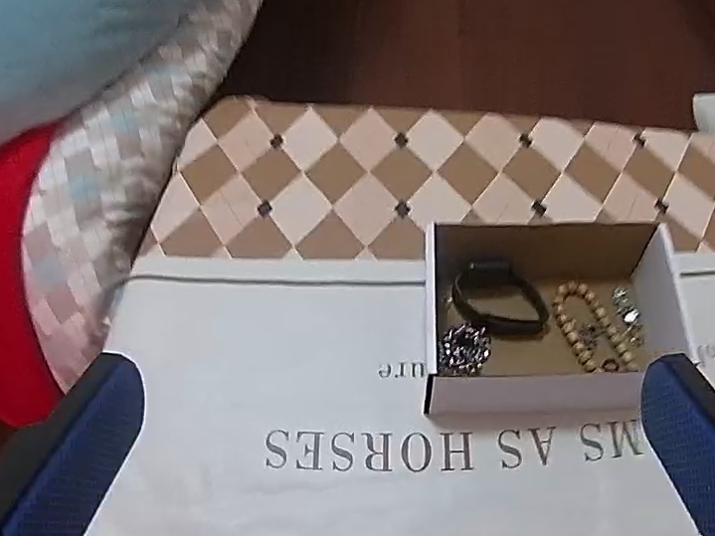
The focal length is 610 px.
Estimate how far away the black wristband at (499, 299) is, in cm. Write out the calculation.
True size ≈ 5.7 cm
Edge pixels: (499, 260), (499, 335)
Size in pixels = 335 − 260 = 75 px
Distance from the camera = focal length × true size / size in pixels = 610 × 5.7 / 75 = 46.4 cm
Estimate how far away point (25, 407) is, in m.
0.56
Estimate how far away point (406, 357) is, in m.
0.44
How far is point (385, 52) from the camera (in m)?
1.42
